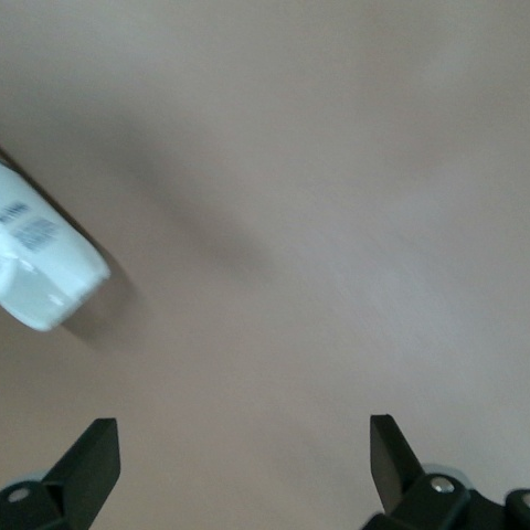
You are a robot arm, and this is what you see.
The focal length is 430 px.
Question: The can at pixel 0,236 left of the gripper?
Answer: yes

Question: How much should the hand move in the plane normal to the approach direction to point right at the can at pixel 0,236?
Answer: Shift 18.0 centimeters left and 6.5 centimeters up.

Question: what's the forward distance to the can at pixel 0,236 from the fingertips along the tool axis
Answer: The can at pixel 0,236 is 14.4 centimeters ahead.

